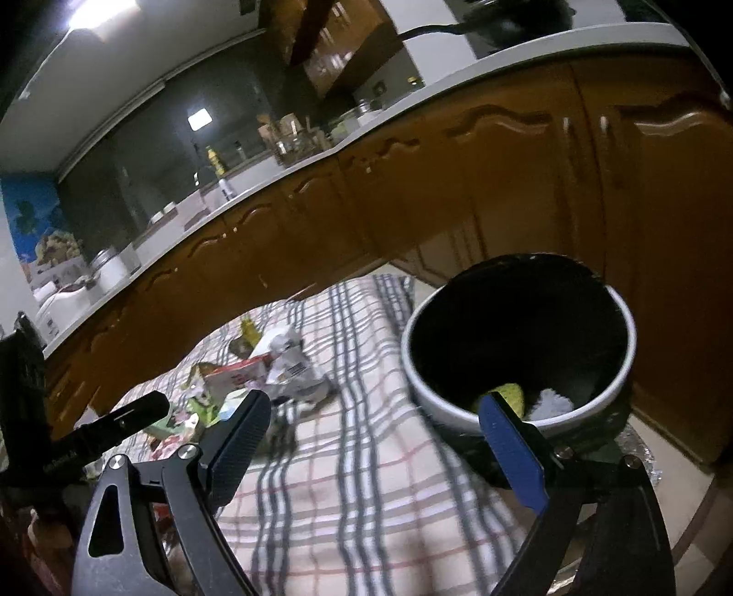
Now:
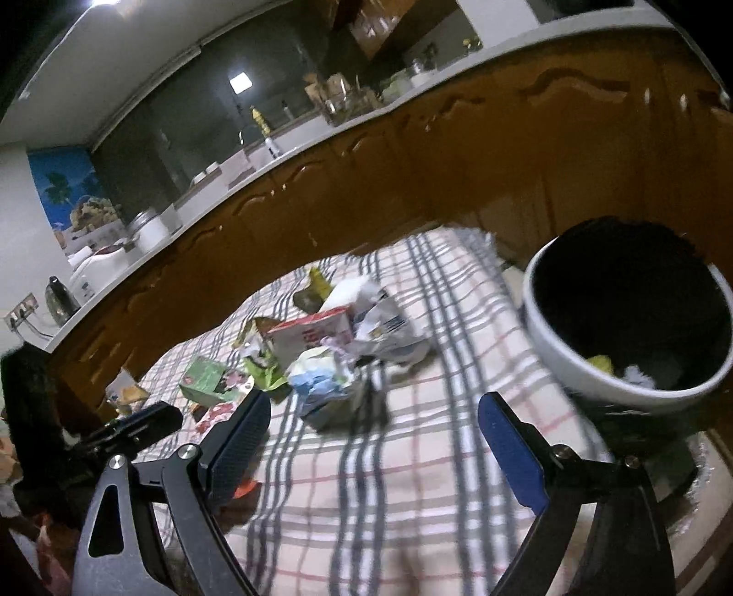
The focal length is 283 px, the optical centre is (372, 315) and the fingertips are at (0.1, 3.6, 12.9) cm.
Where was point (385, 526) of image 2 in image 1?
[290, 530]
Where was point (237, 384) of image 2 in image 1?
[184, 420]
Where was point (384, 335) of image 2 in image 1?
[288, 379]
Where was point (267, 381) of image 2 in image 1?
[208, 418]
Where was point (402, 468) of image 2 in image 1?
[300, 484]
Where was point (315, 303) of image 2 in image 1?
[248, 350]
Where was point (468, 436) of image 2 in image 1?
[351, 459]
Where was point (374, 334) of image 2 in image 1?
[281, 379]
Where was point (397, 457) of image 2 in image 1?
[297, 476]
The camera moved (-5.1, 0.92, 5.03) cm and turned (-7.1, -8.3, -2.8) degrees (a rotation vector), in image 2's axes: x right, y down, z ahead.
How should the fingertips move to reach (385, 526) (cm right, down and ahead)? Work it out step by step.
Match in image 1: (290, 530)
Lens distortion: too large to triangulate
Depth ~ 13.6 cm
Right of the camera ~ 0.8 cm
Down from the camera ~ 12.7 cm
Offset = (right, down, depth) - fingertips = (0.8, 12.7, 13.6) - (0.1, 3.6, 12.9) = (0.7, 9.1, 0.7) cm
Between the fingers? no
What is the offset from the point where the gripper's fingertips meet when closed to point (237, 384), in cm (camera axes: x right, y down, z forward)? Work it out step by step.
Match in image 1: (184, 420)
Lens distortion: too large to triangulate
Depth ~ 27.3 cm
Right of the camera ~ -14.5 cm
Down from the camera ~ 7.4 cm
Offset = (right, down, depth) - fingertips = (-14.5, 7.4, 27.3) - (0.1, 3.6, 12.9) = (-14.6, 3.8, 14.4) cm
Between the fingers? no
